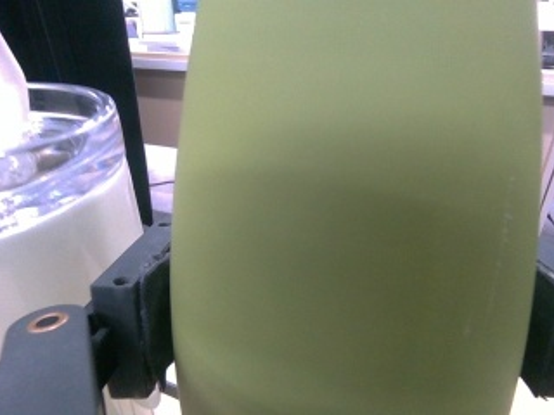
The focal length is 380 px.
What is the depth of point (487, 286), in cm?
5.7
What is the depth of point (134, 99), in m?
1.34
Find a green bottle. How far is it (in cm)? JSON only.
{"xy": [355, 215], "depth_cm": 5.4}
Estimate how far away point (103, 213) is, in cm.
9.7
